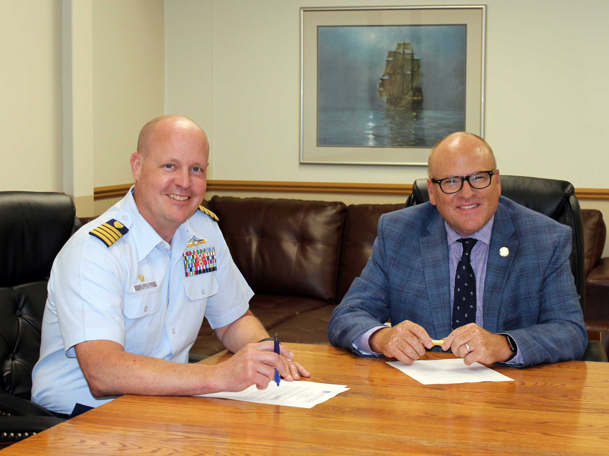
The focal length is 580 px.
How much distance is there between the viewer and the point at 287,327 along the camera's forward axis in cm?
296

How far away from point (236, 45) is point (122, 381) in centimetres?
340

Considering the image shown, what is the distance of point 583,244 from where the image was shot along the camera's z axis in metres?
1.96

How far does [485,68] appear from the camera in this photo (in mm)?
3902

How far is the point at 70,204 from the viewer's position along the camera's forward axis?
6.05ft

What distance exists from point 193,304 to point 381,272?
64cm

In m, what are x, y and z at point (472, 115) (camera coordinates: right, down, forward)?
(1.14, -0.76, 3.92)

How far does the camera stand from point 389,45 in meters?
3.99

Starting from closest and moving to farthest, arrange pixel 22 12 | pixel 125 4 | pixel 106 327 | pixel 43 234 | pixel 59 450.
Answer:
1. pixel 59 450
2. pixel 106 327
3. pixel 43 234
4. pixel 22 12
5. pixel 125 4

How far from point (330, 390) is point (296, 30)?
3351mm

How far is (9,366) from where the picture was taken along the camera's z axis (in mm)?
1666

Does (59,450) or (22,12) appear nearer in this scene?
(59,450)

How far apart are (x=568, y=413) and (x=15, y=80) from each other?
2.71 m

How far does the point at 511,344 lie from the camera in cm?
148

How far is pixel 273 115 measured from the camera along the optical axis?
4.19m

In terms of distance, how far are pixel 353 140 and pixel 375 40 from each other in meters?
0.70

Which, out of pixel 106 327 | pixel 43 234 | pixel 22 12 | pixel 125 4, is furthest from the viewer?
pixel 125 4

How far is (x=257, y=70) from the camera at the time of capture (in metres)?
4.18

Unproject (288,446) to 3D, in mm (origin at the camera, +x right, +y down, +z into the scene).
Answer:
(-27, 370, 978)

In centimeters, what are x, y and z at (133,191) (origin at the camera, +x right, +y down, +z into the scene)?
(-49, -10, 165)

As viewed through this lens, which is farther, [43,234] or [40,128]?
[40,128]

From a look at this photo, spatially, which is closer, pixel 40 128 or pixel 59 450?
pixel 59 450

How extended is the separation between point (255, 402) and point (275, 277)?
7.87 ft
